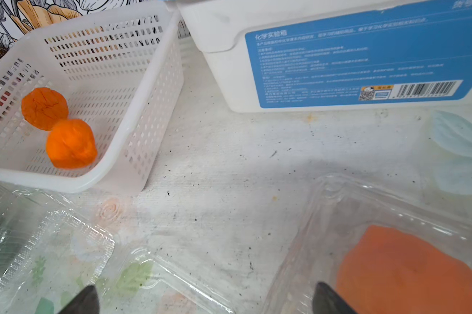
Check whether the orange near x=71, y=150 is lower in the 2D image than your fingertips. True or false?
false
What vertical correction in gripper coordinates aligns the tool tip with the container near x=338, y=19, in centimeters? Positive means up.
9.2
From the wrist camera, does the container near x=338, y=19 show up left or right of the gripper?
right
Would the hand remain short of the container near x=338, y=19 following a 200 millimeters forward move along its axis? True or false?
false
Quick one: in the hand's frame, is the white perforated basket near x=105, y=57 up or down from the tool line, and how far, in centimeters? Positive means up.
4.1
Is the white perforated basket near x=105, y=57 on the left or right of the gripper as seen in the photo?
left
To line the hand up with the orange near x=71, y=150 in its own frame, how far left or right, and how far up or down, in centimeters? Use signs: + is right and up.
(-17.9, -5.1)
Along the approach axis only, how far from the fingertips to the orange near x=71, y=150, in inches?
9.0
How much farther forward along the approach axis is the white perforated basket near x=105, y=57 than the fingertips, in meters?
0.397
